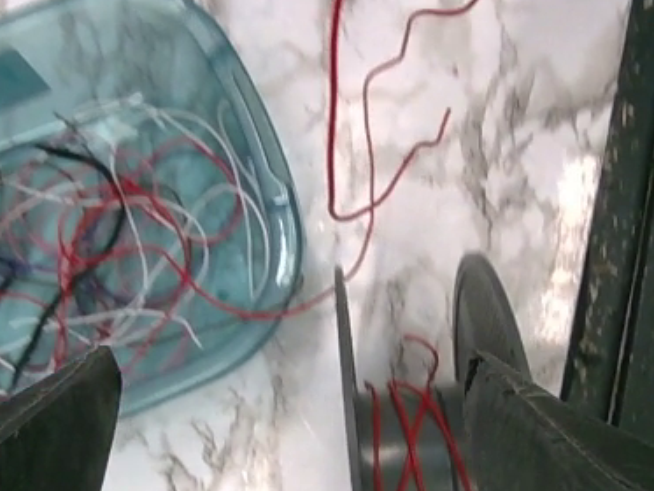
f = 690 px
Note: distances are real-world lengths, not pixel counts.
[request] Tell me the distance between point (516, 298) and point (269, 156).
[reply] About 182 mm apart.
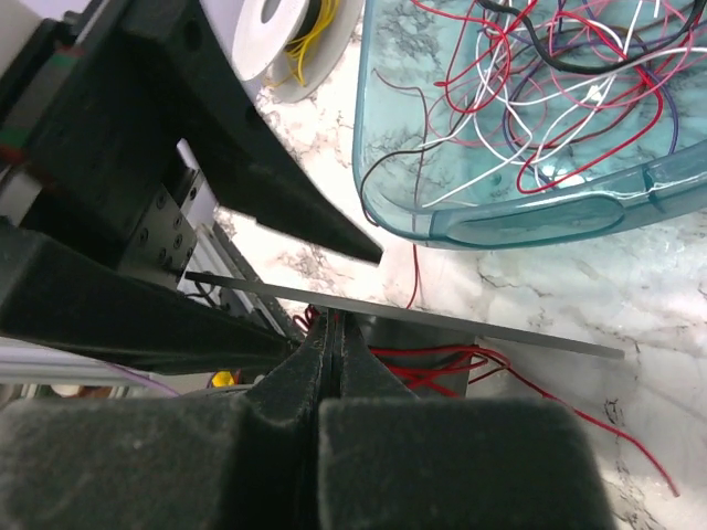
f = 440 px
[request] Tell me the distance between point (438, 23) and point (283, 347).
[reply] About 354 mm apart.
